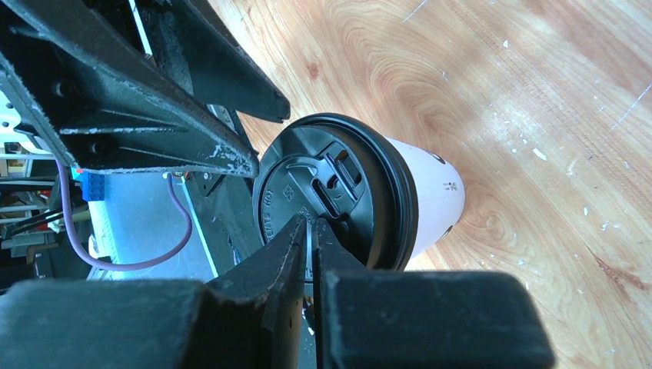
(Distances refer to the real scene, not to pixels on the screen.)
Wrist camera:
Q1. How long would a straight line from the spot at (217, 288) to the spot at (573, 181) be? Answer in a sentence.
A1. The estimated distance from the spot at (573, 181) to the spot at (217, 288) is 7.7 inches.

Q2. Compute the depth of the spot at (304, 221) in camera coordinates. Answer in a sentence.
A2. Seen from the camera, the spot at (304, 221) lies at a depth of 5.5 inches.

Q3. how much behind the spot at (217, 288) is the spot at (39, 134)
Answer in a sentence.
A3. Behind the spot at (217, 288), at a greater camera distance, sits the spot at (39, 134), by 2.4 inches.

Q4. distance the spot at (304, 221) and the spot at (39, 134)
Answer in a sentence.
A4. The distance from the spot at (304, 221) to the spot at (39, 134) is 4.5 inches.

Q5. Compare the depth of the spot at (573, 181) and the spot at (73, 64). Which is farther? Answer in a sentence.
A5. Between the spot at (73, 64) and the spot at (573, 181), the one that lies farther from the camera is the spot at (573, 181).

Q6. Along the viewing direction, how far away is the spot at (543, 287)? Answer in a sentence.
A6. From where the picture was taken, the spot at (543, 287) is about 7.5 inches away.

Q7. What's the as-the-crow-flies distance from the spot at (73, 64) to the spot at (543, 287)? Answer in a sentence.
A7. The spot at (543, 287) lies at a distance from the spot at (73, 64) of about 10.1 inches.

